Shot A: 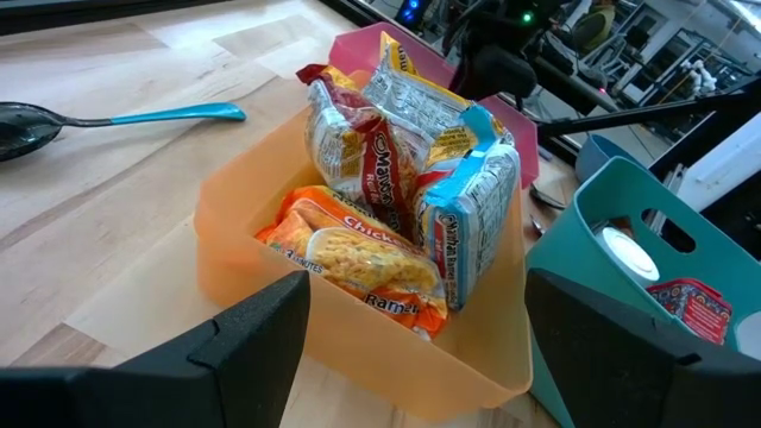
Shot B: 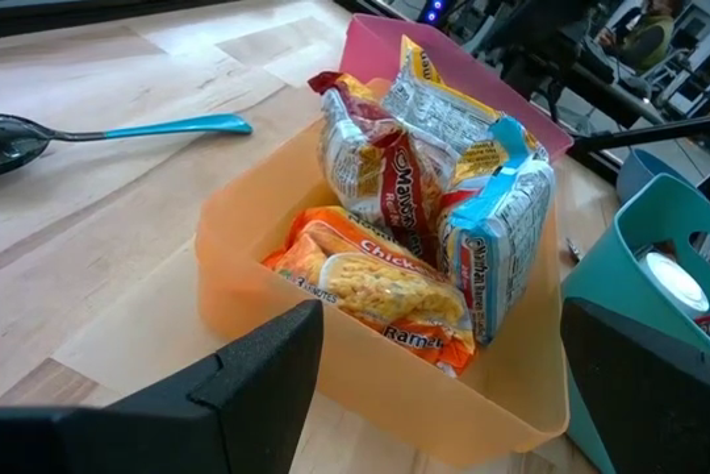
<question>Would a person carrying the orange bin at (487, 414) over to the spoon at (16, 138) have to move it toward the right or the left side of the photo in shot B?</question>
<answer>left</answer>
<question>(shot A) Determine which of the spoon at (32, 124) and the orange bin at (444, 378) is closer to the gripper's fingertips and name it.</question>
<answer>the orange bin</answer>
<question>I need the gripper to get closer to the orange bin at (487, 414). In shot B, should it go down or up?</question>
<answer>down</answer>
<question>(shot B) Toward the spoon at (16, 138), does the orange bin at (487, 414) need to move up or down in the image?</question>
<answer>up</answer>
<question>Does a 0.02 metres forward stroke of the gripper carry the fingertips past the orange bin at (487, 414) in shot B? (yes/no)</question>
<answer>no</answer>
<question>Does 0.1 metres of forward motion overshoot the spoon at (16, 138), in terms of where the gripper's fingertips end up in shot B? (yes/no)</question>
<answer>no</answer>
